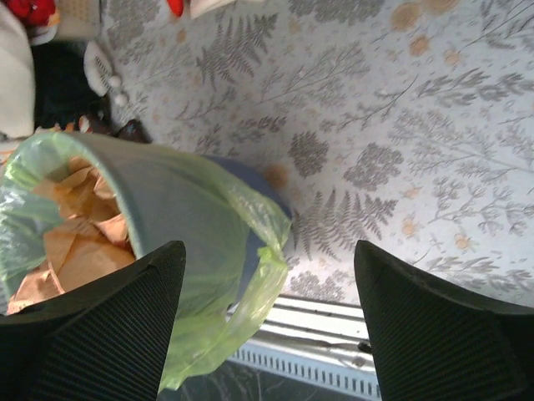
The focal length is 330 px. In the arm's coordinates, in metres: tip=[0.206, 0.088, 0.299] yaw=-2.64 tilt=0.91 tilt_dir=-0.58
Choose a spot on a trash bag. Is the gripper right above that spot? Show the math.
Trash bag: at (175, 195)
Spot straight below the gripper: (391, 197)
Gap right in the image ≈ -0.130 m
Gap up in the image ≈ 0.012 m
Image right, in the arm's axes = (cos(yaw), sin(yaw)) = (cos(-2.64), sin(-2.64)) = (-0.877, -0.481)
Image up, in the arm's axes = (-sin(yaw), cos(yaw)) = (0.481, -0.877)
Move = gap right × image right + gap up × image up = -0.130 × (-0.877, -0.481) + 0.012 × (0.481, -0.877) = (0.120, 0.052) m
New position = tip + move = (0.206, 0.088) + (0.120, 0.052) = (0.326, 0.140) m
Distance to move = √(0.120² + 0.052²) = 0.131 m
Lined up (within 0.02 m)? 0.131 ≥ 0.02, so no
